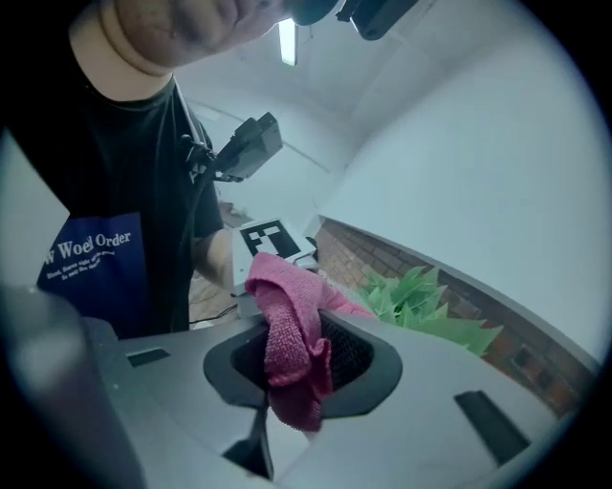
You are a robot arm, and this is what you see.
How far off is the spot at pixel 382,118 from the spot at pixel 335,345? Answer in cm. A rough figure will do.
268 cm
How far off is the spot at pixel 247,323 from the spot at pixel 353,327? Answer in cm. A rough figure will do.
6 cm
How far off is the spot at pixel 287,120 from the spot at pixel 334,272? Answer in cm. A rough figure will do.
258 cm
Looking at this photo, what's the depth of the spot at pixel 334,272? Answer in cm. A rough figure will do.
110 cm
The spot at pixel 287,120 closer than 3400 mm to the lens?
yep
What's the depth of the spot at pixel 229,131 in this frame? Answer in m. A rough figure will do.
2.09 m
